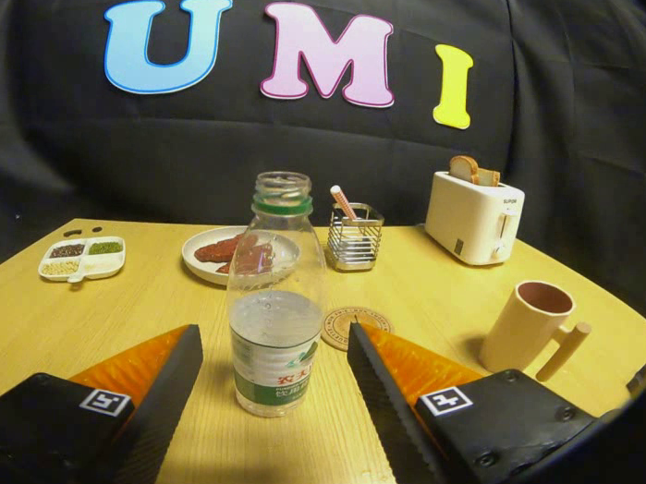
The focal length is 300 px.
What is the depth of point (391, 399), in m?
0.074
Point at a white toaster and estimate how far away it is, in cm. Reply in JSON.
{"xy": [472, 216], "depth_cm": 47.8}
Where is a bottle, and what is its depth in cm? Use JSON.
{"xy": [279, 267], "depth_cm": 14.5}
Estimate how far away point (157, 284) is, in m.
0.392
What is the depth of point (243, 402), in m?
0.184
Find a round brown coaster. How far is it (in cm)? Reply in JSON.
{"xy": [336, 322], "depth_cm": 32.7}
